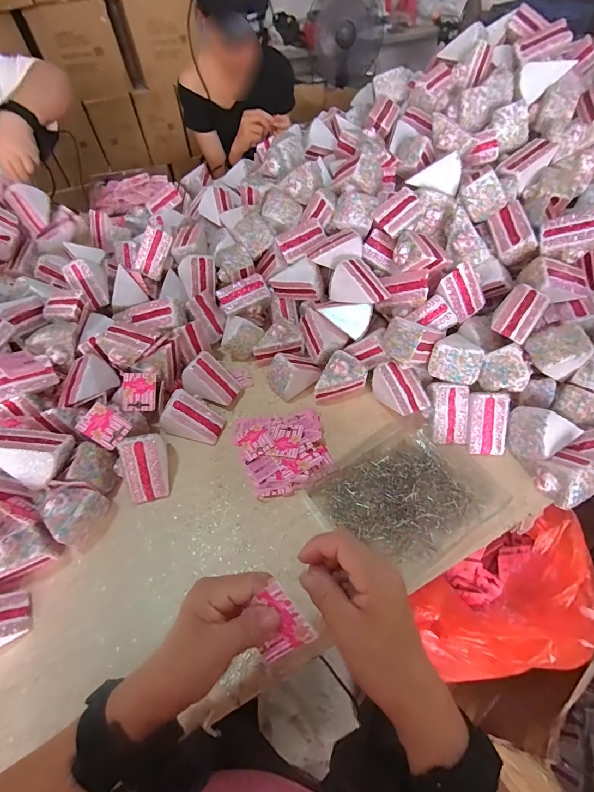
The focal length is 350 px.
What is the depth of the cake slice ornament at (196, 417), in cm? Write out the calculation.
Opposite edges: (165, 406), (220, 435)
True size ≈ 9.6 cm
Size in pixels = √((220 - 165)² + (435 - 406)²) = 62 px
Depth = focal length × true size / size in pixels = 350 × 9.6 / 62 = 54.2 cm
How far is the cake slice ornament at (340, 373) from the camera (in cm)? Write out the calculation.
Opposite edges: (346, 352), (319, 404)
True size ≈ 9.5 cm
Size in pixels = √((346 - 319)² + (404 - 352)²) = 59 px
Depth = focal length × true size / size in pixels = 350 × 9.5 / 59 = 56.4 cm
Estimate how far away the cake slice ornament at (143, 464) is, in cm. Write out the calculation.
Opposite edges: (138, 436), (152, 501)
True size ≈ 9.3 cm
Size in pixels = √((152 - 138)² + (501 - 436)²) = 66 px
Depth = focal length × true size / size in pixels = 350 × 9.3 / 66 = 49.3 cm
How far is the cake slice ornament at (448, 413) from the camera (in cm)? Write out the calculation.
Opposite edges: (448, 382), (448, 444)
True size ≈ 9.3 cm
Size in pixels = 444 - 382 = 62 px
Depth = focal length × true size / size in pixels = 350 × 9.3 / 62 = 52.5 cm
